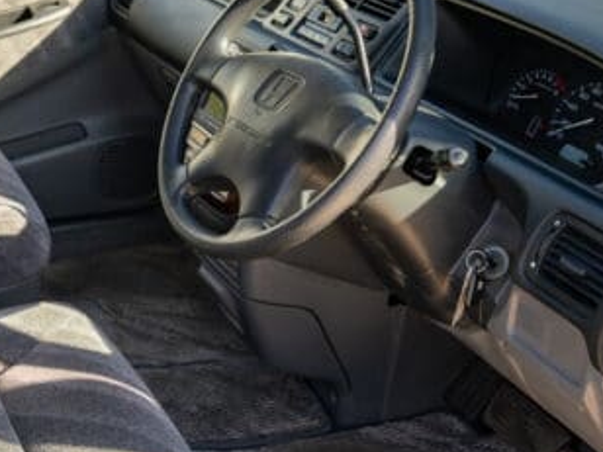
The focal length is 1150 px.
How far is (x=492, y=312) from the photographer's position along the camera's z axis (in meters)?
1.77

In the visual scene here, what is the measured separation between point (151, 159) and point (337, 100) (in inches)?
61.9

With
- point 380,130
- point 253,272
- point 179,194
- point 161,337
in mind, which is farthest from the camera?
point 161,337

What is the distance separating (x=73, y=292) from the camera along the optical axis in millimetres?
3008

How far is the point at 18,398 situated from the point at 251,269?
2.60 ft

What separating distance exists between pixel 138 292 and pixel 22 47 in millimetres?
706

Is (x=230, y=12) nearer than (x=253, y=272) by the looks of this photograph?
Yes

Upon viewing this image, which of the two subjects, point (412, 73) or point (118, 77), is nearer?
point (412, 73)

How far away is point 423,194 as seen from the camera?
5.66 ft

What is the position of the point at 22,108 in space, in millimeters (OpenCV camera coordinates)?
(-739, -312, 3018)

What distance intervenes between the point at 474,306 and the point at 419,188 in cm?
21

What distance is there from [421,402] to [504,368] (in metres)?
0.65

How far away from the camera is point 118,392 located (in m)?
1.66

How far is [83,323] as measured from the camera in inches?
73.1

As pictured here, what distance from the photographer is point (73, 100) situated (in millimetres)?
3059

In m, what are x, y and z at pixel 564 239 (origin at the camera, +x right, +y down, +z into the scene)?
(0.36, 0.02, 1.62)

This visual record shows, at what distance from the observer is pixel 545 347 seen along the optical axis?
1.69 meters

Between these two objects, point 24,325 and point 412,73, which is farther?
point 24,325

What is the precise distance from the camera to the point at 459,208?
174 centimetres

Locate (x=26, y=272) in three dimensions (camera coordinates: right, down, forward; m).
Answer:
(-0.55, 0.09, 2.27)

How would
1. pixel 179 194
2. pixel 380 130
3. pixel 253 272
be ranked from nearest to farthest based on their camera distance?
pixel 380 130 < pixel 179 194 < pixel 253 272

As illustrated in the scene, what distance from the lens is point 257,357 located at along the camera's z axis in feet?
8.96

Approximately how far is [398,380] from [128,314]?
2.56 feet
